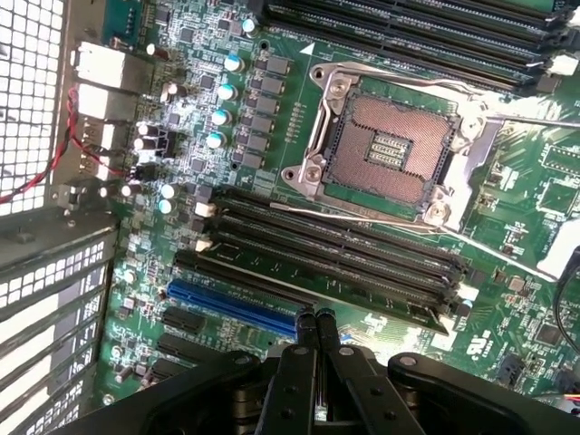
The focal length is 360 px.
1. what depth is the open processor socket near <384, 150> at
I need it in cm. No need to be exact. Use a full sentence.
From the viewpoint of this photo, the open processor socket near <384, 150> is 19 centimetres away.
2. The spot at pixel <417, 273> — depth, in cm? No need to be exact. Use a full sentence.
From the lens, the spot at pixel <417, 273> is about 20 centimetres away.
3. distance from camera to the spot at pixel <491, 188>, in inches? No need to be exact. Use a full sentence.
Relative to the camera, the spot at pixel <491, 188> sits at a depth of 7 inches.
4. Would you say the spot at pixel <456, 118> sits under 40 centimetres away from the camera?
Yes
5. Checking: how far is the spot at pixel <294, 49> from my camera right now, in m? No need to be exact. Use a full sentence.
The estimated depth of the spot at pixel <294, 49> from the camera is 0.19 metres.
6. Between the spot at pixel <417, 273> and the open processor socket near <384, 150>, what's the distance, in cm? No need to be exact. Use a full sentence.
The actual distance between the spot at pixel <417, 273> and the open processor socket near <384, 150> is close to 7 centimetres.
